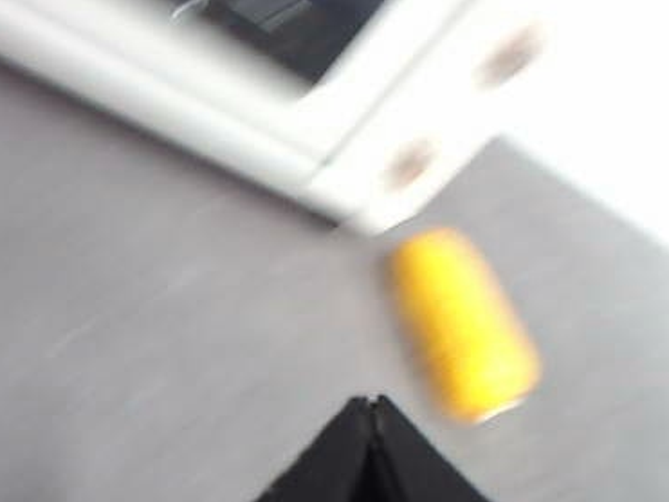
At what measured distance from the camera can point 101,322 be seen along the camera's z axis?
31.5 cm

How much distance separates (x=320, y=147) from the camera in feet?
1.412

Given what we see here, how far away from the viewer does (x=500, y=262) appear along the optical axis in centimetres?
62.3

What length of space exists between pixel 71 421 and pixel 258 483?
75 mm

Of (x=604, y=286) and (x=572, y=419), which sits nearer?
(x=572, y=419)

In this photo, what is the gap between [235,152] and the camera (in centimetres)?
42.0

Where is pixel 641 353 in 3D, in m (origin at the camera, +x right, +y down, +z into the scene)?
(0.262, 0.087, 0.690)

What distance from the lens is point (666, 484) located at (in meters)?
0.543

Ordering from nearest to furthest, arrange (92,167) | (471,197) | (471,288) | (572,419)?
1. (92,167)
2. (471,288)
3. (572,419)
4. (471,197)

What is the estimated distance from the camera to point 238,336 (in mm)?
361

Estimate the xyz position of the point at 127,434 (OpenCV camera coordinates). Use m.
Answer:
(-0.072, 0.064, 0.287)

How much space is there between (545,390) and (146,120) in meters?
0.299

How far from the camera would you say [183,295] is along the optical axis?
0.357 meters

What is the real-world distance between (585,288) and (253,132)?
0.404 metres

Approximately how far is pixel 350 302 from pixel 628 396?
0.281 m

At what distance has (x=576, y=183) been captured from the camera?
0.952 metres

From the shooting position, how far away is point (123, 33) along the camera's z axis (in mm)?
367

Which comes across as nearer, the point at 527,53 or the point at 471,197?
the point at 527,53

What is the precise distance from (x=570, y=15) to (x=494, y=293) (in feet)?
0.753

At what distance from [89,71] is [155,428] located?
0.168 m

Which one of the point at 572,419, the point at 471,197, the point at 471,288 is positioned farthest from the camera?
the point at 471,197

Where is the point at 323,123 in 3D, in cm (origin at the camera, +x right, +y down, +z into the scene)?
(-0.5, -6.5, 42.1)

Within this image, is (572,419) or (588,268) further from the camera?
(588,268)
